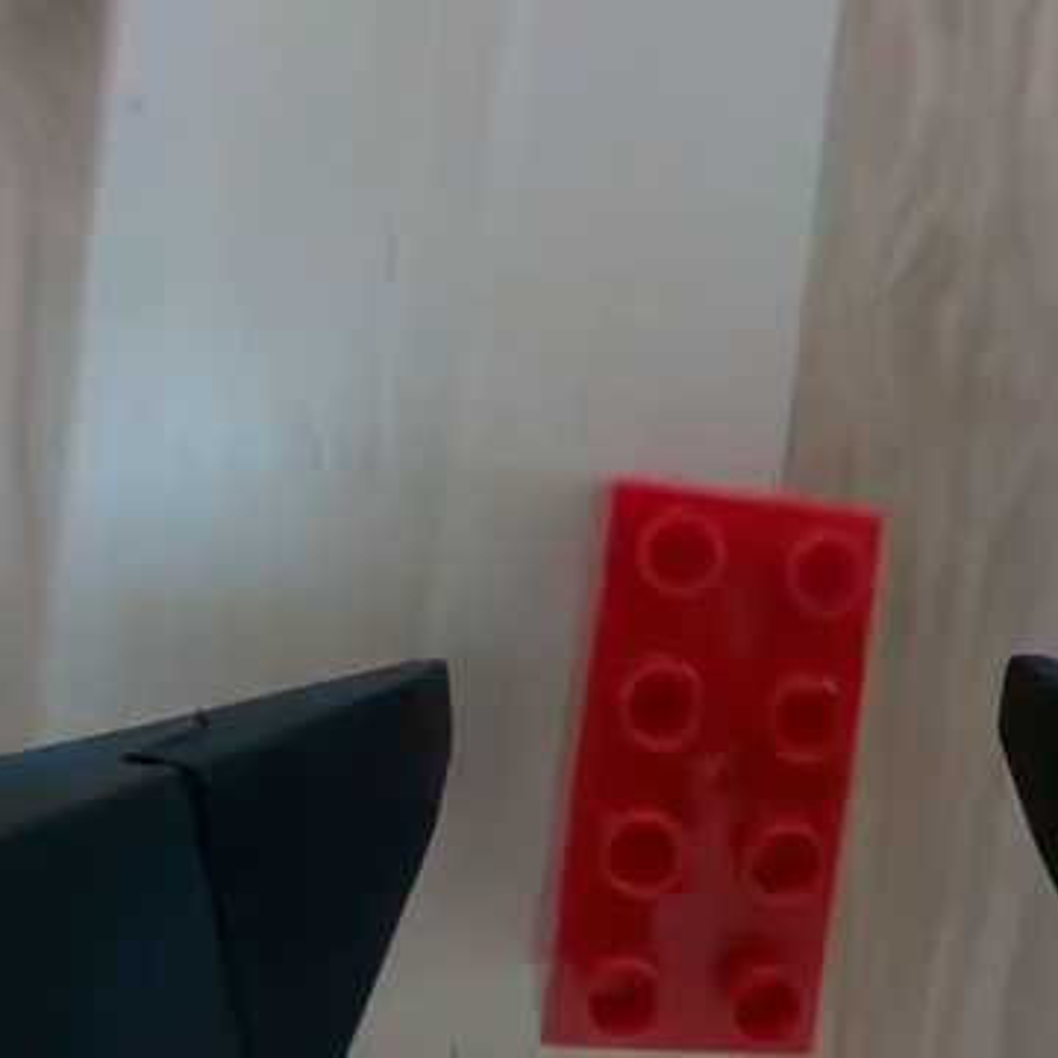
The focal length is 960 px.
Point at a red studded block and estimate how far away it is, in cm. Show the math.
Location: (706, 771)
Opposite edges: (571, 758), (848, 794)
Apparent size = √((848 - 571)² + (794 - 758)²) = 279 px
Physical size ≈ 3.1 cm
Distance = focal length · physical size / apparent size = 960 · 3.1 / 279 = 10.7 cm
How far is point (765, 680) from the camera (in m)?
0.104
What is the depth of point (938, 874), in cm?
12.9
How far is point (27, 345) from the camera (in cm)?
10.8
